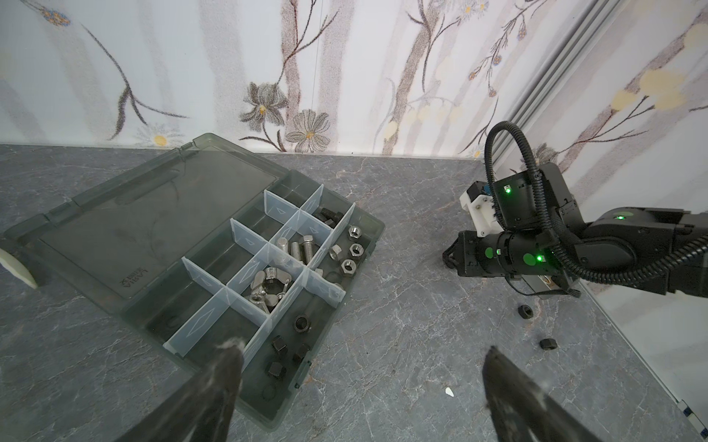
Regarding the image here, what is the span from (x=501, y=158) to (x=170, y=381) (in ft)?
3.008

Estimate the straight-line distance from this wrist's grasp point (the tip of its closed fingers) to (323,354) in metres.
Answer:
0.264

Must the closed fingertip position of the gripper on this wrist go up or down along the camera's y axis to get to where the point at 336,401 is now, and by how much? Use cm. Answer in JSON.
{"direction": "down", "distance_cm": 15.7}

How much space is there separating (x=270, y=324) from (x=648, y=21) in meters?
0.864

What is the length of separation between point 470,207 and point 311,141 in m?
0.381

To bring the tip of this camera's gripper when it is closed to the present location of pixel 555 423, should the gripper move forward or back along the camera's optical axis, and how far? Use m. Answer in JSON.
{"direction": "back", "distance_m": 0.033}

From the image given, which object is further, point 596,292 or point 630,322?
point 596,292

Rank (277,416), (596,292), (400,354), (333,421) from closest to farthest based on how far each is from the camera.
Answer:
(277,416) < (333,421) < (400,354) < (596,292)

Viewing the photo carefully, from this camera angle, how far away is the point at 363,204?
1.683ft

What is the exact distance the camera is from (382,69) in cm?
52.6

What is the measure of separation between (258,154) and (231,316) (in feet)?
1.057

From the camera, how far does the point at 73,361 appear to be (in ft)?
0.848

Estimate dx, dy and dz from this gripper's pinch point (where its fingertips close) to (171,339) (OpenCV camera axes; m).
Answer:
(-0.188, 0.062, 0.150)

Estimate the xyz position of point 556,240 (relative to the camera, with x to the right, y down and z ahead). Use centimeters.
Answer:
(20.4, 2.2, 25.9)

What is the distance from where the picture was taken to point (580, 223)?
0.898ft

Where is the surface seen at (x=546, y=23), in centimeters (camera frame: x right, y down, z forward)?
(42.4, -42.1, 56.9)

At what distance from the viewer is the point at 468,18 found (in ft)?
1.669

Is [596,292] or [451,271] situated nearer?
[451,271]

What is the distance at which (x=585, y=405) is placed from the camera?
381 mm

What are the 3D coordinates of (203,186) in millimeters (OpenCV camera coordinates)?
(-274, -50, 426)

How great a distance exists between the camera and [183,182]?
42.1 cm

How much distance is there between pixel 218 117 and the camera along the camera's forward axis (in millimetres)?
486

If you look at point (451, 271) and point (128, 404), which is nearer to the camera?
point (128, 404)

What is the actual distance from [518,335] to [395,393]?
9.77 inches

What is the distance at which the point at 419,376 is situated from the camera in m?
0.340

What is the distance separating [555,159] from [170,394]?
0.884 meters

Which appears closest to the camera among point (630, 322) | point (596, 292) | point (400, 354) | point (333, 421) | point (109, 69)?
point (333, 421)
